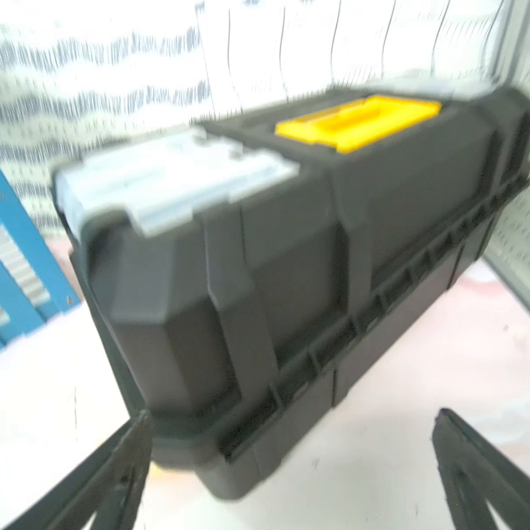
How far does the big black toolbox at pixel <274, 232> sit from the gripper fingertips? Looks like 7 cm.
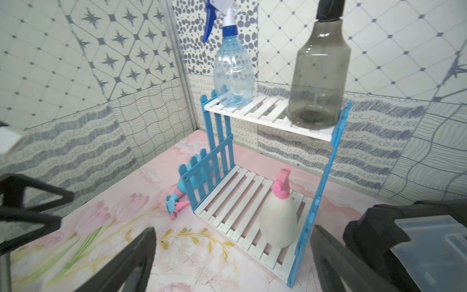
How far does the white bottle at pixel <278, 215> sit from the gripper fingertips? Looks like 26 cm.
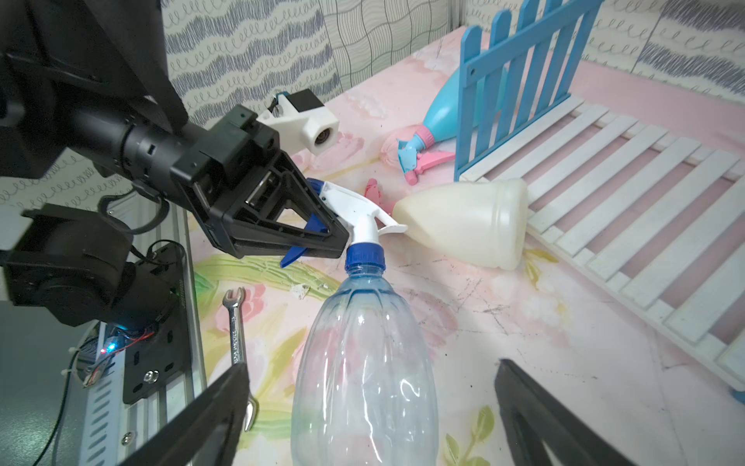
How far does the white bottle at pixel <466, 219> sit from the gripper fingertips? Looks like 18 cm.
